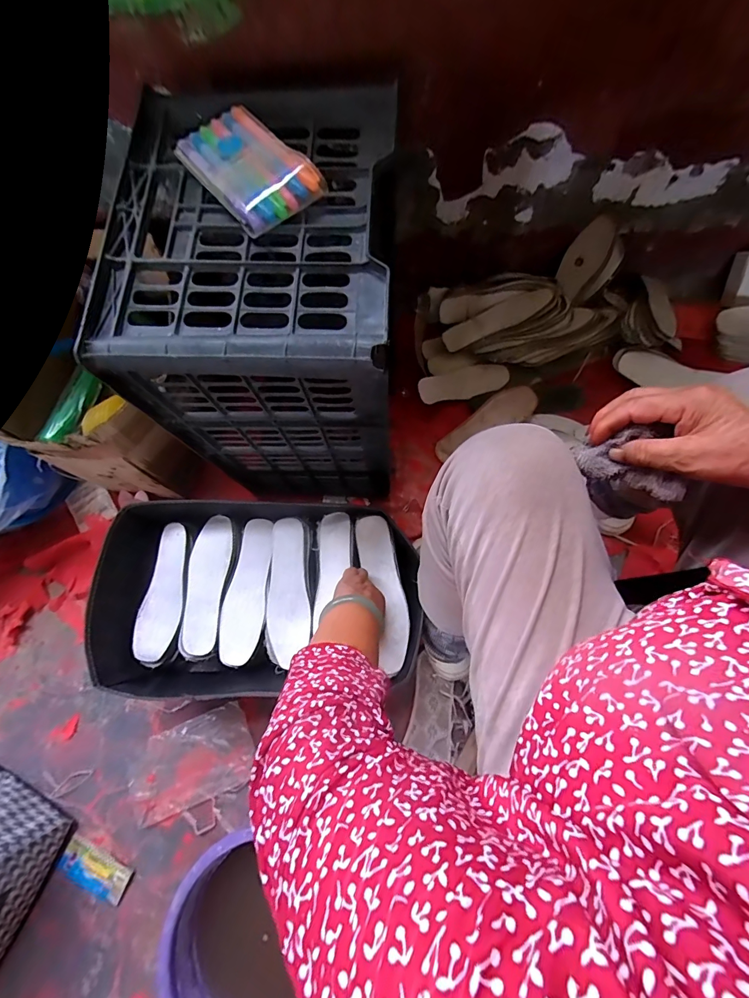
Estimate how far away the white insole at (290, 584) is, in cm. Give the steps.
Edges: (288, 518), (287, 670)
Actual span ~ 24.3 cm
Span in pixels = sqrt((288 - 287)**2 + (670 - 518)**2) = 152 px
Focal length ~ 390 px
Distance = focal length * actual span / span in pixels = 390 * 24.3 / 152 = 62.3 cm
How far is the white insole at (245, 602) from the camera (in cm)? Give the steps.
Edges: (256, 519), (235, 667)
Actual span ~ 24.5 cm
Span in pixels = sqrt((256 - 235)**2 + (667 - 519)**2) = 149 px
Distance = focal length * actual span / span in pixels = 390 * 24.5 / 149 = 64.1 cm
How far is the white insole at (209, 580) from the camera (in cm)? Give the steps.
Edges: (218, 515), (190, 660)
Actual span ~ 24.2 cm
Span in pixels = sqrt((218 - 190)**2 + (660 - 515)**2) = 148 px
Distance = focal length * actual span / span in pixels = 390 * 24.2 / 148 = 63.8 cm
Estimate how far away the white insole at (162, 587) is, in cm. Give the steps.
Edges: (180, 523), (149, 668)
Actual span ~ 24.2 cm
Span in pixels = sqrt((180 - 149)**2 + (668 - 523)**2) = 148 px
Distance = focal length * actual span / span in pixels = 390 * 24.2 / 148 = 63.8 cm
